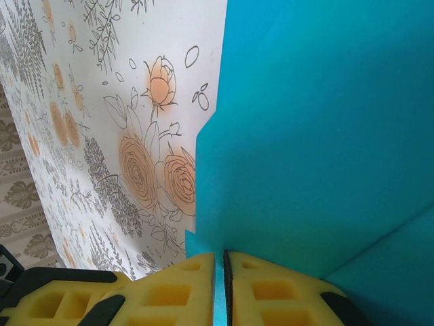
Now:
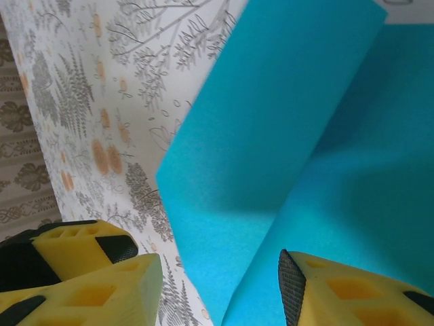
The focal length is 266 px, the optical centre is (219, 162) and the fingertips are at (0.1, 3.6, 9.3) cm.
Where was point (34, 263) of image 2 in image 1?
out of view
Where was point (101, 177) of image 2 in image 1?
[61, 147]
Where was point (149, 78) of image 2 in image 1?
[100, 25]
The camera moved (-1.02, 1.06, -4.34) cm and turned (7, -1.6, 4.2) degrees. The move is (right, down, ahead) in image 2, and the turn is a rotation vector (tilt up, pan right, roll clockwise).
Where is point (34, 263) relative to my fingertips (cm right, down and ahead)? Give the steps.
In image 1: out of view, so can't triangulate
Depth: about 16.6 cm
Right of the camera: about -11.7 cm
Down from the camera: about 6.4 cm
Offset = (right, down, depth) - fingertips = (-11.7, 6.4, 16.6) - (0.1, 3.6, 9.3) = (-11.8, 2.8, 7.3) cm
Would closing now pinch that exact spot? no
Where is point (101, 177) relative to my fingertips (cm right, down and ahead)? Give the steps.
In image 1: (61, 147)
Lens distortion: small
With the camera's turn undone = (61, 147) rotated by (-7, 1.6, -4.2) degrees = (71, 191)
Parallax in x = 71 - 101 = -30 px
Pixels from centre = 71 - 219 = -148 px
Depth = (focal length * move right - pixels from centre * move ahead) / parallax = (266 * (-1.02) - (-148) * (-4.34)) / (-30) = (-271.32 - 642.32) / (-30) = -913.64 / (-30) = 30.5 cm
Right of the camera = (x - centre x) * depth / focal length = (101 - 219) * 30.5 / 266 = -13.5 cm
Down from the camera = (y - centre y) * depth / focal length = (177 - 162) * 30.5 / 266 = 1.7 cm
Offset = (right, down, depth) - fingertips = (-13.5, 1.7, 30.5) - (0.1, 3.6, 9.3) = (-13.6, -1.9, 21.2) cm
Would closing now pinch that exact spot? no
